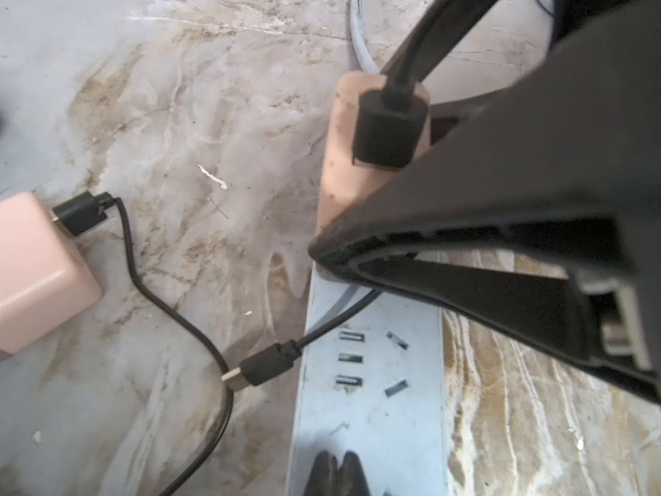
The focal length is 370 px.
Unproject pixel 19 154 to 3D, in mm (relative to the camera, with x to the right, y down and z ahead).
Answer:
(-136, -38, 167)

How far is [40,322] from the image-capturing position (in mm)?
121

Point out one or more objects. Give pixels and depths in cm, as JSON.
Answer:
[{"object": "power strip", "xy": [367, 419], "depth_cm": 10.3}, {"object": "pink charger", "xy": [0, 276], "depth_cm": 11.5}]

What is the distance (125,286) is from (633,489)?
0.198m

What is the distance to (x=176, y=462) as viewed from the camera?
0.387 feet

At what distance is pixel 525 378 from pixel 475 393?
22 millimetres

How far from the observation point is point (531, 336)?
2.96 inches

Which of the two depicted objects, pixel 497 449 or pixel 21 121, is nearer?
pixel 497 449

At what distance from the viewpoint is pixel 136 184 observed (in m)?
0.164

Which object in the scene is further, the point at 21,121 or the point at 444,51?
the point at 21,121

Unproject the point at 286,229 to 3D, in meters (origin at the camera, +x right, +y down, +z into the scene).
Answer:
(-0.019, -0.007, 0.160)

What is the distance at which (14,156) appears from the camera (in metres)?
0.166

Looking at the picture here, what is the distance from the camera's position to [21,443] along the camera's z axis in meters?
0.117

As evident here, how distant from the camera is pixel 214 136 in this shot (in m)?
0.180

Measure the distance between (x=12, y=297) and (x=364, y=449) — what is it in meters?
0.112

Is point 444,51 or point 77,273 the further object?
point 77,273

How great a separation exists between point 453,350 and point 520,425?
0.033 m

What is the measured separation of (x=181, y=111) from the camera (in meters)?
0.185
